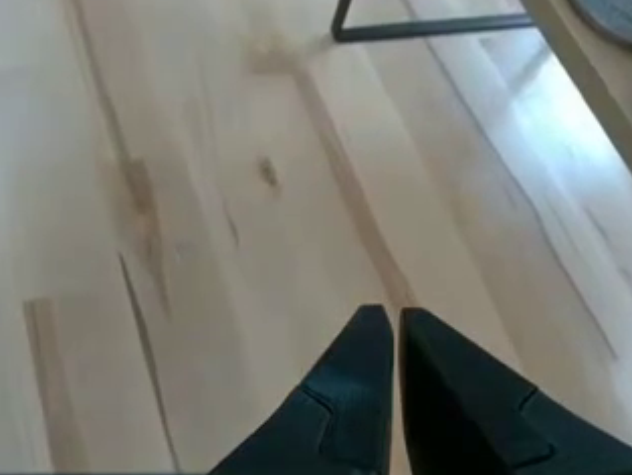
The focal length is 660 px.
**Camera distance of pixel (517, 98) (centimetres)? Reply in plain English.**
42.8 cm.

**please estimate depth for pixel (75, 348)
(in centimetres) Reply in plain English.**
Pixel (75, 348) sits about 28.6 cm away.

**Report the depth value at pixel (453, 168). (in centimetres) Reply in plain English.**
It's about 38.5 cm away.

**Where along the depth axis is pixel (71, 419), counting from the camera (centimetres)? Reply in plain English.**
The camera is 27.2 cm from pixel (71, 419).

